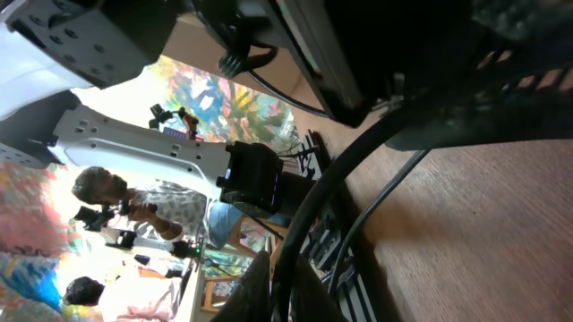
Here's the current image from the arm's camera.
Estimate the distance that separates the spot at pixel [44, 190] and the spot at pixel [417, 207]. I need it in m. Digits only. 4.601
From the camera's point of view, is the spot at pixel [44, 190] or the spot at pixel [417, 207] farther away? spot at pixel [44, 190]
I need to know if the spot at pixel [483, 258] is closer than 0.31 m to the camera. Yes
How far is the spot at pixel [409, 307] from me, looking through this camera (m)? Digits only. 0.256
Need to know how much deeper the spot at pixel [16, 262] is than the spot at pixel [39, 50]. I need it in m. Digits only. 3.673
